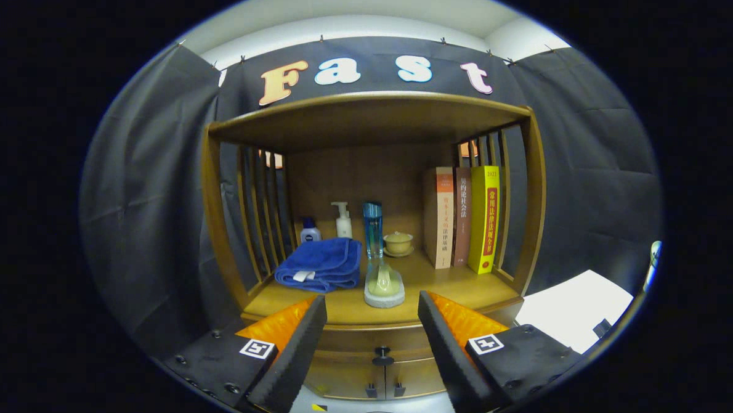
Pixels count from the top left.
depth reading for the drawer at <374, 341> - 27 cm.
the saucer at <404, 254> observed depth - 56 cm.
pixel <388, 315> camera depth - 30 cm.
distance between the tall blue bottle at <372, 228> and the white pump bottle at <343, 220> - 9 cm.
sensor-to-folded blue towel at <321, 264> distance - 42 cm.
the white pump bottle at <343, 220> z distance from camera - 60 cm.
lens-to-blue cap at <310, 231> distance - 60 cm.
